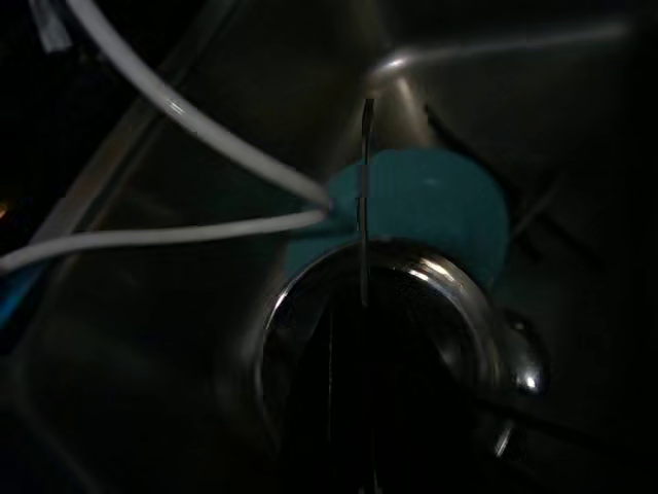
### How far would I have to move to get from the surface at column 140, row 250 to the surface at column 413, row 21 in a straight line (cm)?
39.0 cm

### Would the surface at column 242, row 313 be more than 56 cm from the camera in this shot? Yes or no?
no

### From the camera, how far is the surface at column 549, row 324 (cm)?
32.7 cm

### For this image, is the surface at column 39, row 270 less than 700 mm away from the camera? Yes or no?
yes

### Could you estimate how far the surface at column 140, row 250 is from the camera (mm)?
329 mm

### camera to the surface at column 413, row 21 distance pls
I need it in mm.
480 mm

